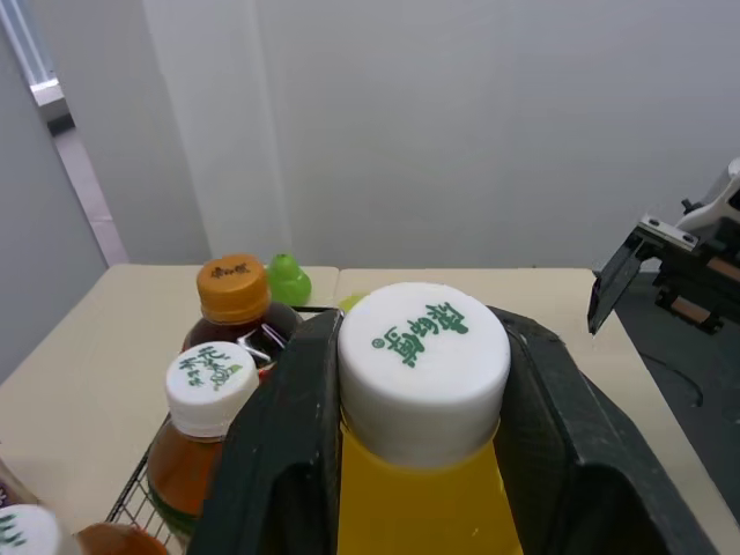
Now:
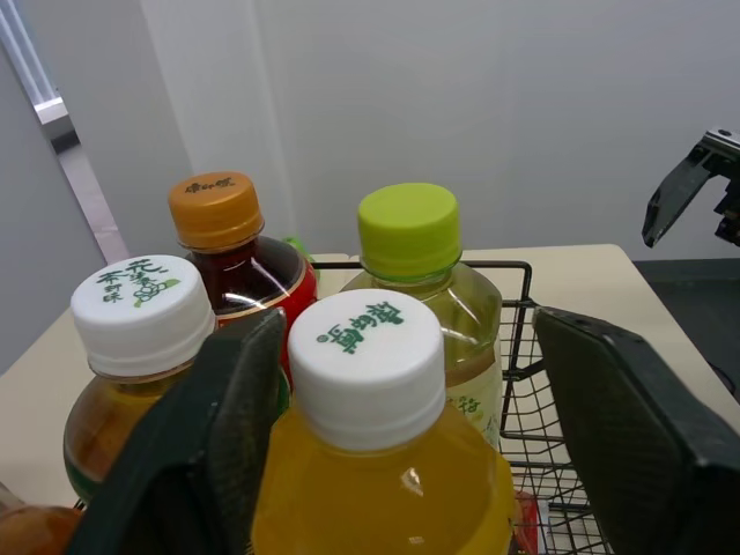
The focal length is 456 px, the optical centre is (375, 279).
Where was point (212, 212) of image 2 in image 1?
[233, 296]
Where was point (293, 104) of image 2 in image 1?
[291, 118]
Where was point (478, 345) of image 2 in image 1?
moved
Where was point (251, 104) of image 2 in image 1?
[251, 116]
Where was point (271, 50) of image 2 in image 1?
[272, 66]
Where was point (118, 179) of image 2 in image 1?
[120, 186]
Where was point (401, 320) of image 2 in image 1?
moved
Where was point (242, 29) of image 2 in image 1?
[245, 45]
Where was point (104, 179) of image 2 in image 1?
[107, 185]
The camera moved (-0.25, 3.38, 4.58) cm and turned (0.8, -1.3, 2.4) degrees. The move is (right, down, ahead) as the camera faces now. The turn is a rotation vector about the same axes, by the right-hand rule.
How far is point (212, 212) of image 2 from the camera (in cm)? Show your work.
Match in image 1: (233, 296)
Lens distortion: small
With the camera's turn undone = (233, 296) rotated by (-0.8, 1.3, -2.4) degrees = (245, 308)
Parallax in y = 308 - 212 = 96 px
Pixels from centre = 308 - 279 = 29 px
Depth = (focal length · move down - pixels from centre · move ahead) / parallax = (456 · 3.38 - 29 · 4.58) / 96 = (1541.28 - 132.82) / 96 = 1408.46 / 96 = 14.7 cm
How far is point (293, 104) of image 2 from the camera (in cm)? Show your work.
Match in image 1: (291, 118)
Lens distortion: small
With the camera's turn undone = (291, 118) rotated by (-0.8, 1.3, -2.4) degrees = (296, 129)
Parallax in y = 129 - 104 = 25 px
Pixels from centre = 129 - 279 = -150 px
Depth = (focal length · move down - pixels from centre · move ahead) / parallax = (456 · 3.38 - (-150) · 4.58) / 25 = (1541.28 - (-687)) / 25 = 2228.28 / 25 = 89.1 cm
